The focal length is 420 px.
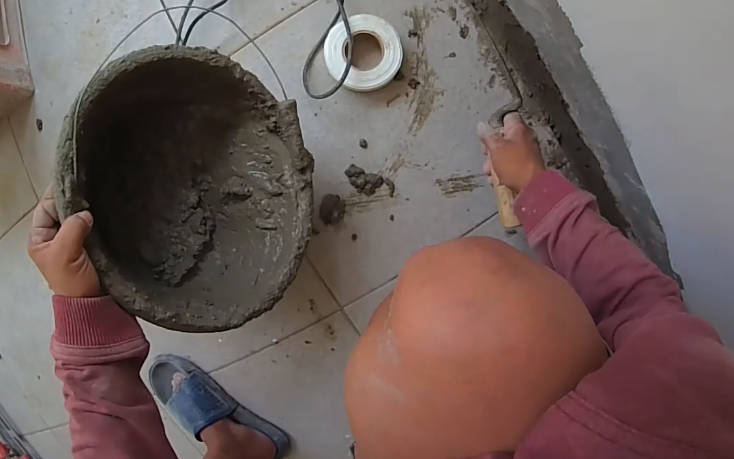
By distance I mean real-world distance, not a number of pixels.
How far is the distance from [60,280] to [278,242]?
0.821 ft

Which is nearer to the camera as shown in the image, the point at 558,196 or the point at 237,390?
the point at 558,196

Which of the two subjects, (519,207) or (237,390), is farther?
(237,390)

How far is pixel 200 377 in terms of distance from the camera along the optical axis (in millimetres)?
619

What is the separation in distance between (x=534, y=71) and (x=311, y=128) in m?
0.322

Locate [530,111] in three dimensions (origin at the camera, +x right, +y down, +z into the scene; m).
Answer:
(0.242, -0.162, 0.565)

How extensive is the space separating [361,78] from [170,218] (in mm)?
306

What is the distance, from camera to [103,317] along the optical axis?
0.978 ft

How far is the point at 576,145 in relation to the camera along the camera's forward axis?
0.536m

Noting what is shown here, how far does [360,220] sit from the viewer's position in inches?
23.35

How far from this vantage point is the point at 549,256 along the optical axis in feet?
1.365

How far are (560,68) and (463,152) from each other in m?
0.186

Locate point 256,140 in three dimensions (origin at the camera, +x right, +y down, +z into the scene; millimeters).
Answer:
(-131, -102, 473)

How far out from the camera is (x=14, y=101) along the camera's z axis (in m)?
0.515

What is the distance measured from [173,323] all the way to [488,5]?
54.1cm

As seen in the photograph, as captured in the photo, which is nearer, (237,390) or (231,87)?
(231,87)

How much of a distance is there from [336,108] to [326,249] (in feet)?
0.656

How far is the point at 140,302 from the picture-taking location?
33.2cm

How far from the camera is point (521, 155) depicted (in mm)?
429

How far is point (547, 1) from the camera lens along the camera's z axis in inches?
14.30

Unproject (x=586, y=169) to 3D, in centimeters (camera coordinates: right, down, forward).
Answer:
(32.1, -7.1, 55.0)
